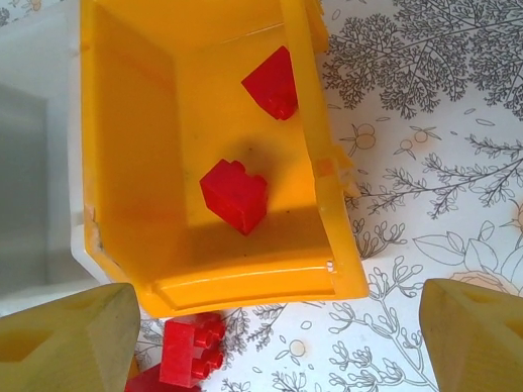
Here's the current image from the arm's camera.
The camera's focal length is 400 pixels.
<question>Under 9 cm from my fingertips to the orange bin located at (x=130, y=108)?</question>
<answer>no</answer>
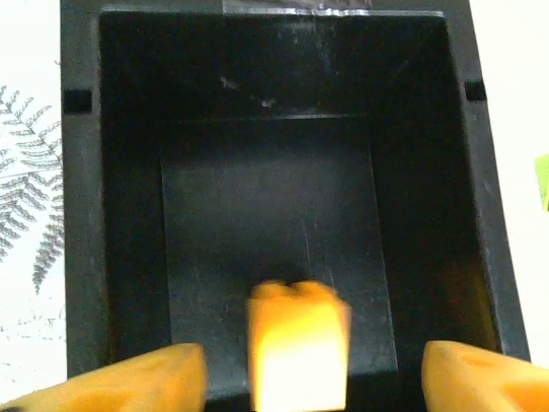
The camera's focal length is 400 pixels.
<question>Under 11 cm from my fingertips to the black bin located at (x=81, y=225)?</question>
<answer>yes</answer>
